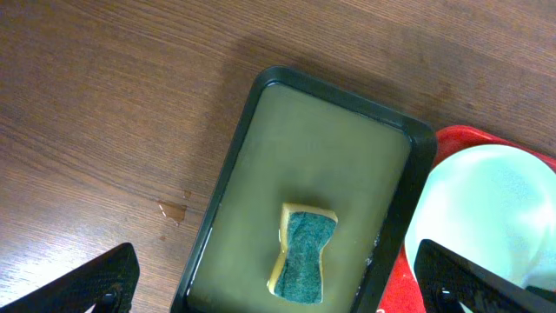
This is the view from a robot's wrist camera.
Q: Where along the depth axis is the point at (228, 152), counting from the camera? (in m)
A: 0.272 meters.
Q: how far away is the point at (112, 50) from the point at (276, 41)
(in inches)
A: 6.8 inches.
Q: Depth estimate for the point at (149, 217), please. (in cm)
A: 29.8 centimeters.
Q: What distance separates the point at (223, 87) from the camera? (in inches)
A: 11.9 inches.
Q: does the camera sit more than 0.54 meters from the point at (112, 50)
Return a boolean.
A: False
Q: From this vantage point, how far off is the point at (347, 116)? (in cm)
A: 30.5 centimeters.
